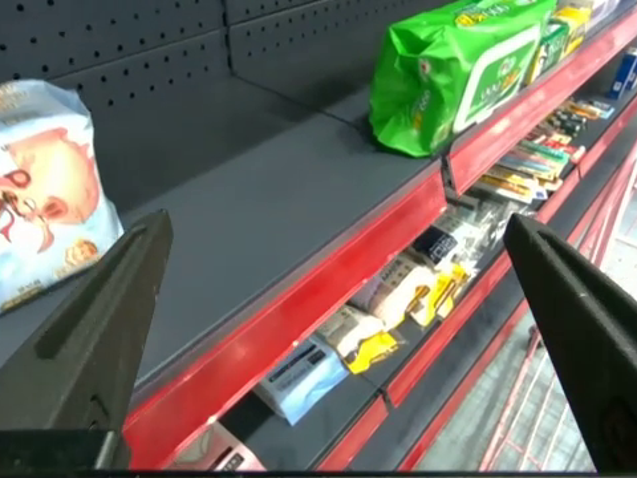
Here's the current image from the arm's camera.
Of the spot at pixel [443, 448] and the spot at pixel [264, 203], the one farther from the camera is the spot at pixel [443, 448].
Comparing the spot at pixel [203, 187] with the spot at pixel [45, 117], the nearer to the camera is the spot at pixel [45, 117].
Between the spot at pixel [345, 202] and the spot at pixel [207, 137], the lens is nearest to the spot at pixel [345, 202].
